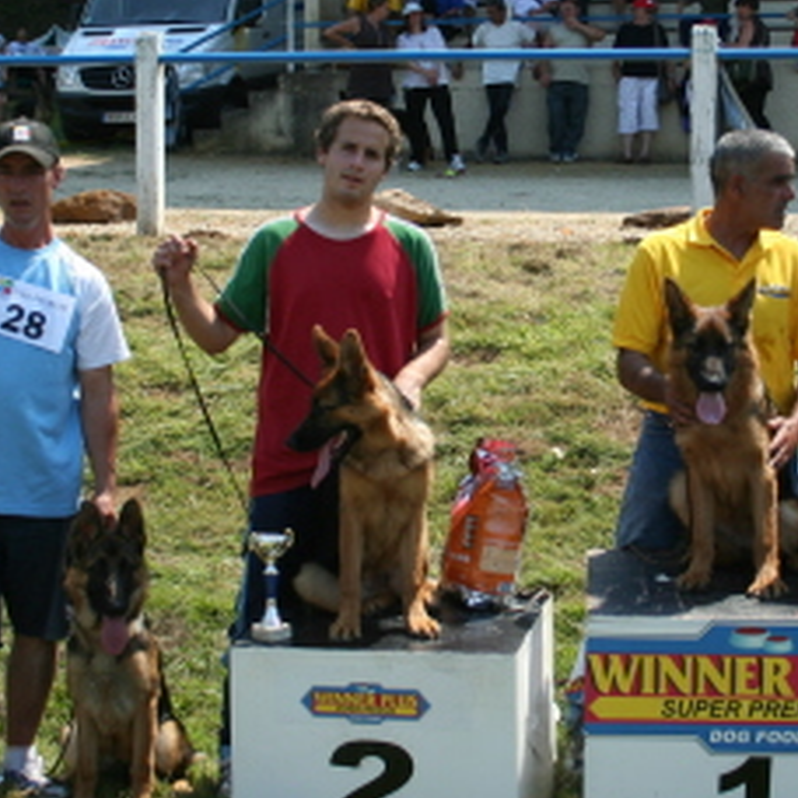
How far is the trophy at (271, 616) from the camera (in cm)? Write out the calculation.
Edges: (270, 532), (270, 643)
True size ≈ 30.4 cm
Size in pixels = 643 - 532 = 111 px
Focal length ≈ 1890 px
Depth = focal length * true size / size in pixels = 1890 * 30.4 / 111 = 517.6 cm
